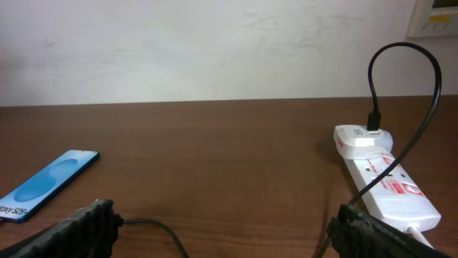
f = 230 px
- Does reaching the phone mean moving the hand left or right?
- Left
